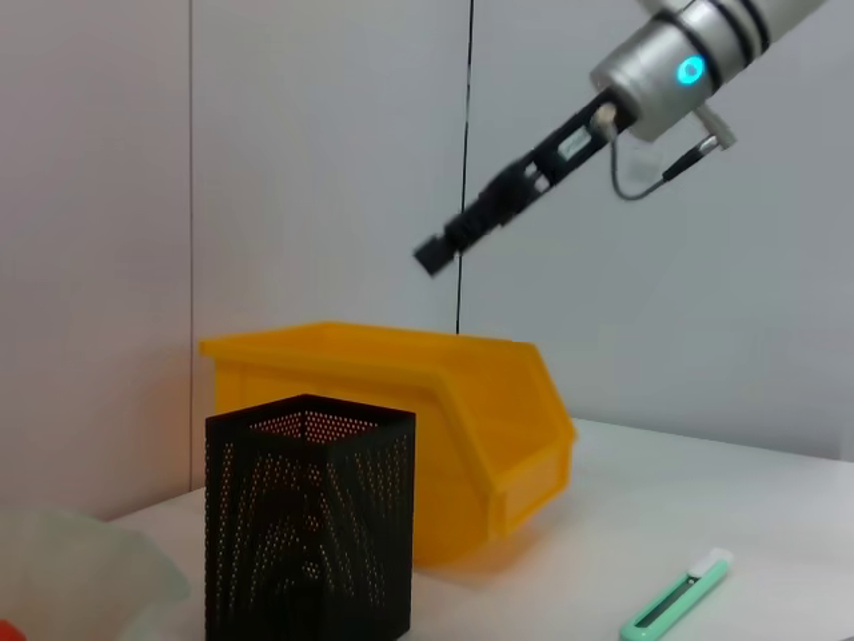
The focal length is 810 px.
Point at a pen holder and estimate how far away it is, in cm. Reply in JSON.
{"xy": [308, 526], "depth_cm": 34.3}
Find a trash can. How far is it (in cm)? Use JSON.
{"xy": [454, 429], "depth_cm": 44.7}
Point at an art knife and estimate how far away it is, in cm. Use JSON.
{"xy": [678, 598], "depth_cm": 43.3}
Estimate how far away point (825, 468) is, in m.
0.722
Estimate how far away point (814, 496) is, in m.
0.641
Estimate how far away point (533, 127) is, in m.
0.871
